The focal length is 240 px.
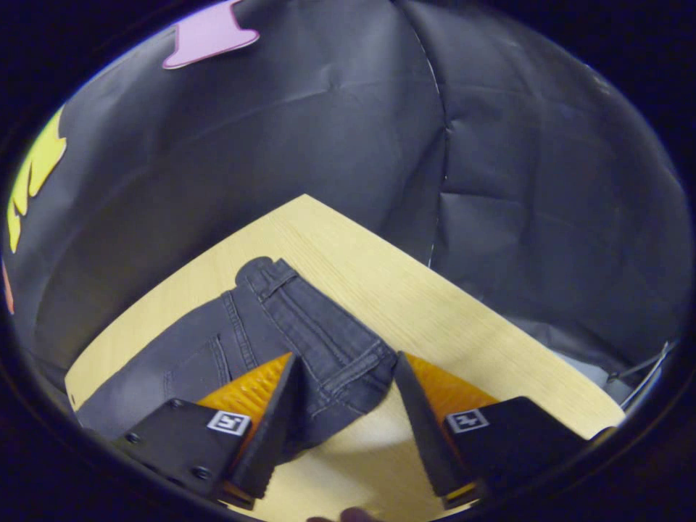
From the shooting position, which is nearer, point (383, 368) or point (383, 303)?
point (383, 368)

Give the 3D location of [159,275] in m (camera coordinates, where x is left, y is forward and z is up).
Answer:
(0.340, 0.322, -0.026)

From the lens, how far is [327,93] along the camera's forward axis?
0.332 m

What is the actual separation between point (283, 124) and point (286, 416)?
43.9cm

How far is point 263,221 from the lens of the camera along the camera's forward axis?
38.7 centimetres

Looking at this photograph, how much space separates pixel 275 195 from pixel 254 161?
83 mm

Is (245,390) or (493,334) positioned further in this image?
(493,334)

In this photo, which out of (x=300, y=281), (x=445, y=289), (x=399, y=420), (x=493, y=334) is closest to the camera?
(x=399, y=420)

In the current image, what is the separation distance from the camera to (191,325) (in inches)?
8.73

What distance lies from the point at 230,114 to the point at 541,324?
4.034ft

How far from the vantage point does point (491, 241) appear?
2.138 ft

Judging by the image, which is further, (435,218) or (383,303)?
(435,218)

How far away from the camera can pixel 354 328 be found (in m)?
0.176

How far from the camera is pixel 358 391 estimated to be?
13.2 centimetres

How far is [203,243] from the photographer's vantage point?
0.356 m

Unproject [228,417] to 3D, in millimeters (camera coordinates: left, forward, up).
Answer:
(44, 59, -65)

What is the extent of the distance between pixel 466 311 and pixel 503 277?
2.349 ft

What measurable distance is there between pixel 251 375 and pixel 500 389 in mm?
158

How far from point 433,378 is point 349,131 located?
46.9 centimetres

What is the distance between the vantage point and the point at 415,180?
54.2 cm

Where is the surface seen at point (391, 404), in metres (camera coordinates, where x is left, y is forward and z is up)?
(-0.029, 0.125, -0.107)

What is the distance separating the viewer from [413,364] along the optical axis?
11.5 cm

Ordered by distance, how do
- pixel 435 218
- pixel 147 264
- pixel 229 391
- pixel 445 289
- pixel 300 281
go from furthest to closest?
pixel 435 218 > pixel 147 264 > pixel 300 281 > pixel 445 289 > pixel 229 391
